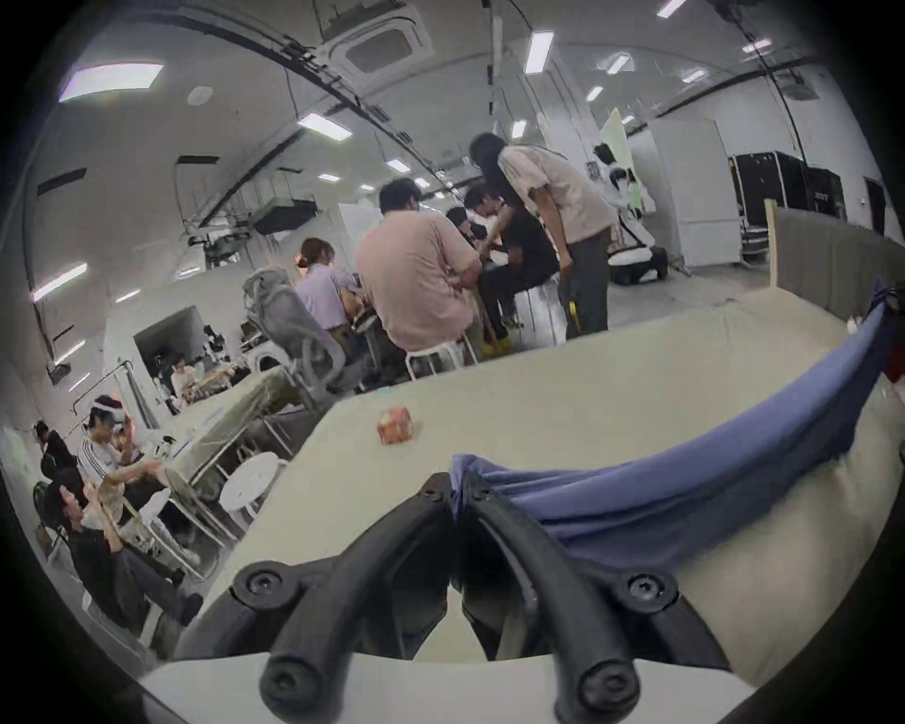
The shirt located at (407, 257) less wide than 0.3 m?
(a) Yes
(b) No
b
